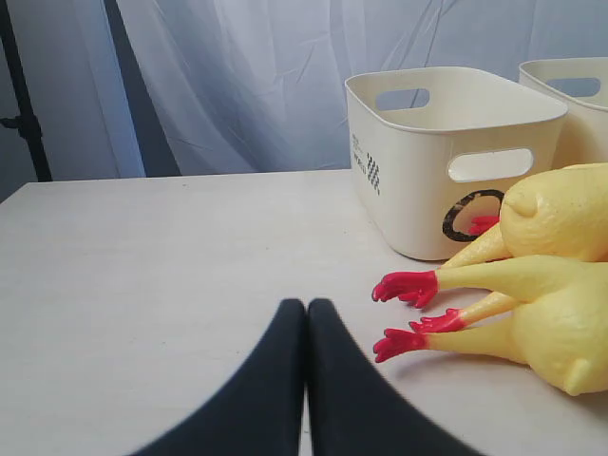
How much distance separates the camera from the red feet at (408, 286)? (Unit: meters) Roughly is fine. Just the number.
0.32

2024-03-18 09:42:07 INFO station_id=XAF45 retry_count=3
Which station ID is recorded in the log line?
XAF45

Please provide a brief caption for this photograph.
Rubber chickens beside bins on a white table

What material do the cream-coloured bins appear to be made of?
The bins appear to be made of plastic.

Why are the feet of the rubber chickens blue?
The feet of the rubber chickens are red, not blue.

